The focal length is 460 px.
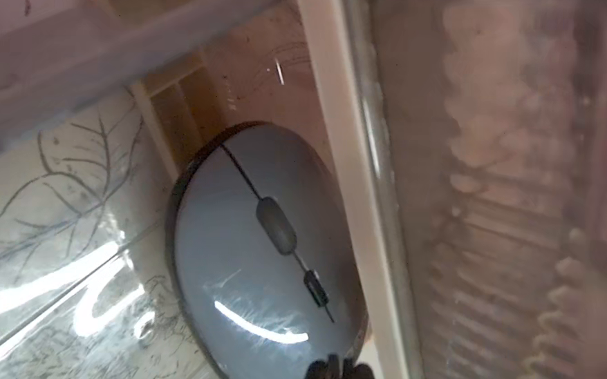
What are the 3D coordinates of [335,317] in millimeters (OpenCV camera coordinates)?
(11, 37, 155)

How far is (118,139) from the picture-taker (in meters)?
0.14

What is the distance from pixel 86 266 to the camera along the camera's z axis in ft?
0.48

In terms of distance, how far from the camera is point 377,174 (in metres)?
0.08

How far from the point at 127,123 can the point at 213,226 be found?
0.139ft

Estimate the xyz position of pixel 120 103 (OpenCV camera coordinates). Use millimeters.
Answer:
(-53, -25, 141)

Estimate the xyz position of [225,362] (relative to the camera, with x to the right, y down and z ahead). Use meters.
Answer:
(-0.021, 0.043, 0.136)

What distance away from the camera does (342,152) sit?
0.278 ft

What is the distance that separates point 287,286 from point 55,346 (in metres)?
0.07

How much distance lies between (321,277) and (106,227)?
0.07 metres

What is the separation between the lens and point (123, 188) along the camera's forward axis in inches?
5.84

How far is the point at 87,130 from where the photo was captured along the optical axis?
0.14 metres

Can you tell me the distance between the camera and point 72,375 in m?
0.15

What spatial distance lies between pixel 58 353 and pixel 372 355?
106mm

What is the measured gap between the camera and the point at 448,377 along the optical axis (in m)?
0.11

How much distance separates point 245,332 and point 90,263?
0.05 meters

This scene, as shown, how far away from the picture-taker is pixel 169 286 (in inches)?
6.73
